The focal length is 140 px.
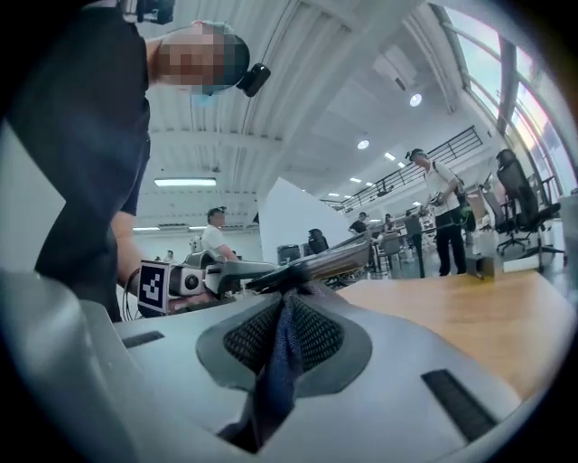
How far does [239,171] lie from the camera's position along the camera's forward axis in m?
2.696

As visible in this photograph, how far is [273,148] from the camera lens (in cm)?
202.5

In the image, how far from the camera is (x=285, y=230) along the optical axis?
3776 millimetres

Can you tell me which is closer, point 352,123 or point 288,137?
point 288,137

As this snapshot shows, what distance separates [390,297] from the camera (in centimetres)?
49.7

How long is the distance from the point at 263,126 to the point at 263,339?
235.2 centimetres

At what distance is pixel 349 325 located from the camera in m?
0.061

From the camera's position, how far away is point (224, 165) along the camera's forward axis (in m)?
2.398

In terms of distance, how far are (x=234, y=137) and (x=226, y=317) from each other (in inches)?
91.62

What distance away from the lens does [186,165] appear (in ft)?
6.821

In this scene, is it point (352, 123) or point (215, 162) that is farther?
point (352, 123)

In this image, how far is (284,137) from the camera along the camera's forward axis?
1946 millimetres

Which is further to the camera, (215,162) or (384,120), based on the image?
(384,120)

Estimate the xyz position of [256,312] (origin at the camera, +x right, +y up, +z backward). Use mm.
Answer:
(-20, -51, -74)

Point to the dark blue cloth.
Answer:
[276, 379]

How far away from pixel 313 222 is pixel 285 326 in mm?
4424

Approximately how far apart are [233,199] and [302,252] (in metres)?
2.429

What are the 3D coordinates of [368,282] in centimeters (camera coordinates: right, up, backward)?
(55.5, -38.2, -83.4)
